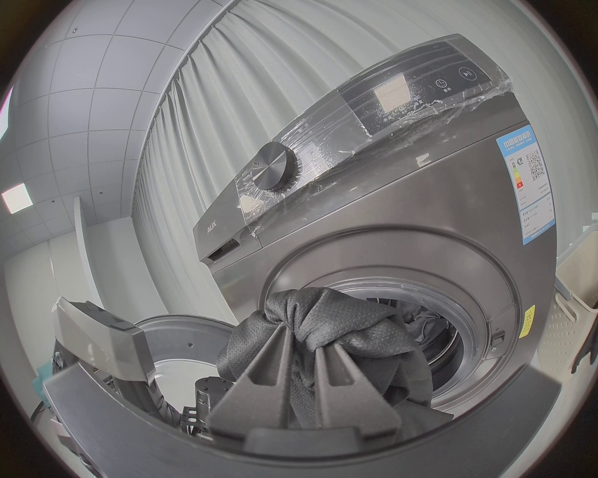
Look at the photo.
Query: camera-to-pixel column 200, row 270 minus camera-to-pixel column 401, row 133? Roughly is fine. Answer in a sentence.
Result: Seen from the camera, pixel column 200, row 270 lies further off than pixel column 401, row 133 by about 1.21 metres.
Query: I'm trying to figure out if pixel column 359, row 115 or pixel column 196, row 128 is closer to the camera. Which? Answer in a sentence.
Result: Weighing pixel column 359, row 115 against pixel column 196, row 128 for camera distance, the nearer is pixel column 359, row 115.
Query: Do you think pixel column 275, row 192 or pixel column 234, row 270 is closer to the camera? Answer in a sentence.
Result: Checking pixel column 275, row 192 against pixel column 234, row 270, the one with less depth is pixel column 275, row 192.
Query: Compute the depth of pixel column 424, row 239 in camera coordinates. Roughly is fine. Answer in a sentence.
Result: Measured from the camera, pixel column 424, row 239 is 0.14 metres away.
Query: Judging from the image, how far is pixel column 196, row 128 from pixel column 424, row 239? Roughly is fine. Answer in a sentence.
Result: A string stretched from pixel column 196, row 128 to pixel column 424, row 239 would measure 1.51 metres.
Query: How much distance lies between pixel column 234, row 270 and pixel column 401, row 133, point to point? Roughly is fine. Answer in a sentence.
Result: A string stretched from pixel column 234, row 270 to pixel column 401, row 133 would measure 0.33 metres.
